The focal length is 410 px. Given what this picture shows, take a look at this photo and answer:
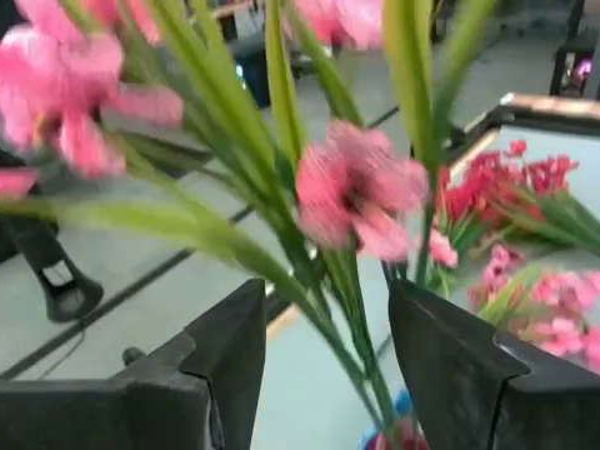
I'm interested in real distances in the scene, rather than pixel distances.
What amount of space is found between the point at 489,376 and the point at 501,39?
4.99m

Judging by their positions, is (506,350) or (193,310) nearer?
(506,350)

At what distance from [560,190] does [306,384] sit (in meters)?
0.38

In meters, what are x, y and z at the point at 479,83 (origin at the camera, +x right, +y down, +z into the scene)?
(1.458, -1.155, 3.322)

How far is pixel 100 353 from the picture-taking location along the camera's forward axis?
162.5cm

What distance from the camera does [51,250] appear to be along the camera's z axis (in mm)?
1741

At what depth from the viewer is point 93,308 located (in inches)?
72.80

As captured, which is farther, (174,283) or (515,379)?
(174,283)

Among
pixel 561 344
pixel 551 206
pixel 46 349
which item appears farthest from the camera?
pixel 46 349

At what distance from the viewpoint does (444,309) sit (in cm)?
8.5

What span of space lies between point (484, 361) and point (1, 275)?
2.72m

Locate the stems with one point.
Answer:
(355, 188)

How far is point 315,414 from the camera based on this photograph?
0.35 m

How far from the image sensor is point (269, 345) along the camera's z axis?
41.9 centimetres

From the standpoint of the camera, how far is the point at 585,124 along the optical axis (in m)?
0.70

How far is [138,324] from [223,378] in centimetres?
184.3

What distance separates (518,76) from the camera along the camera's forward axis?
129.79 inches

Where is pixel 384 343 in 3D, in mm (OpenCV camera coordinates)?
(83, 117, 401)
